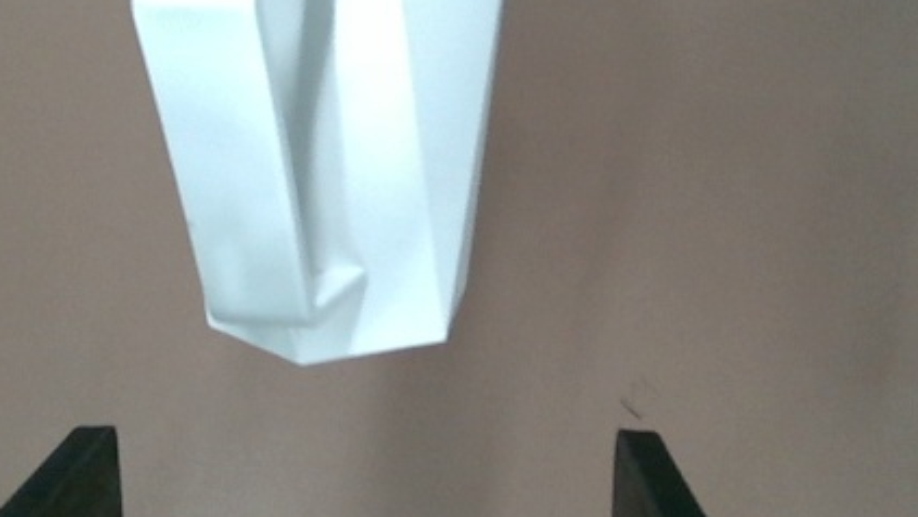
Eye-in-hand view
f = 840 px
The straight-line distance between the gripper tips and the cup at [335, 109] is 7.3 cm.
